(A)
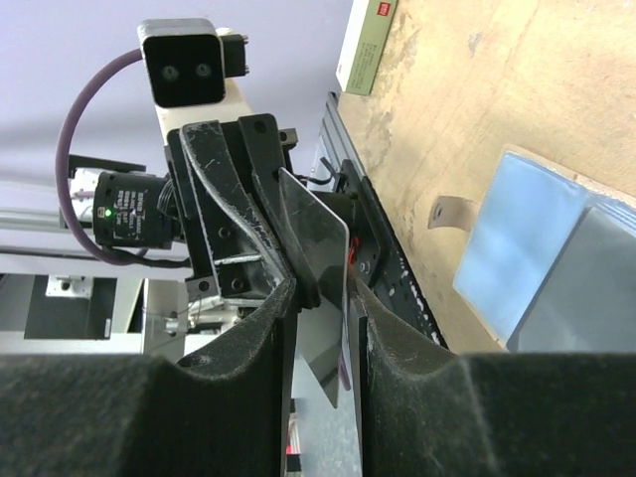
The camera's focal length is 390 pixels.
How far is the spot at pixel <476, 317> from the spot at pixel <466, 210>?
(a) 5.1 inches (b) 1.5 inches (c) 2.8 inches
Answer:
c
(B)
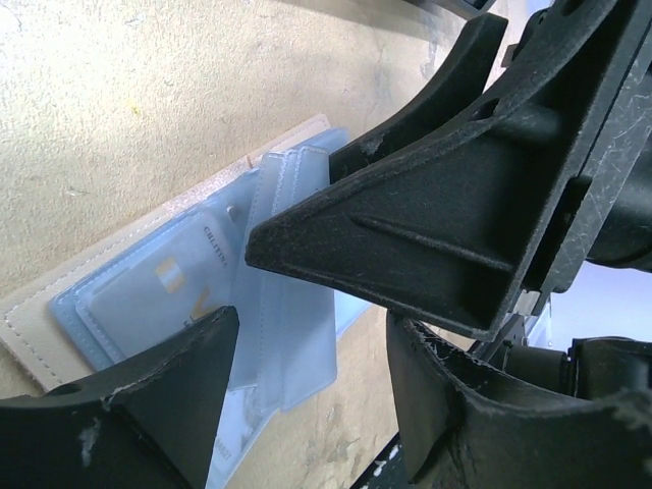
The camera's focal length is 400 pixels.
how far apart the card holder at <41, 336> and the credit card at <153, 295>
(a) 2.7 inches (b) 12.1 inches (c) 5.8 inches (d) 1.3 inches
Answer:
d
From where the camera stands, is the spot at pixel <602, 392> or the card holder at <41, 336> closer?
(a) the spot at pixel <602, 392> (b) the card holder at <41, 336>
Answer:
b
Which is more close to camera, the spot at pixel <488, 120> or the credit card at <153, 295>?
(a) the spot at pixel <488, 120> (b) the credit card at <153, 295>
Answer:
a
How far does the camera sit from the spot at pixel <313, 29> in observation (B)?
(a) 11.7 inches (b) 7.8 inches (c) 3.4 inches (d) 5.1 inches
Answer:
b
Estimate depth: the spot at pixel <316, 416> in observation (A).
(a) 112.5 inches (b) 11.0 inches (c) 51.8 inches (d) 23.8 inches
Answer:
d
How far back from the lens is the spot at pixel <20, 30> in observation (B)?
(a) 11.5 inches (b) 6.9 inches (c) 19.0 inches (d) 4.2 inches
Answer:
d
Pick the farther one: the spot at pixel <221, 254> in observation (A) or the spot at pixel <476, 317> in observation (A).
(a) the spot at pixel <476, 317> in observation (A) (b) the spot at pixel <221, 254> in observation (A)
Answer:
a
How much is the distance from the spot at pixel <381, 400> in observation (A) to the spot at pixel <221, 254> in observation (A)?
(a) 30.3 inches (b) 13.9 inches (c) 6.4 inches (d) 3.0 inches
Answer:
c
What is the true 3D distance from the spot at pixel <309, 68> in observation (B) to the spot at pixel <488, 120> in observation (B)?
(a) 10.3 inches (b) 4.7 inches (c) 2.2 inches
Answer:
b
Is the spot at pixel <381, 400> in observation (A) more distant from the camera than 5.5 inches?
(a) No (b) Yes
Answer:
a
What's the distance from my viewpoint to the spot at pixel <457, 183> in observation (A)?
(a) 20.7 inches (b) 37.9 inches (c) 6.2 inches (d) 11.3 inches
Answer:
d
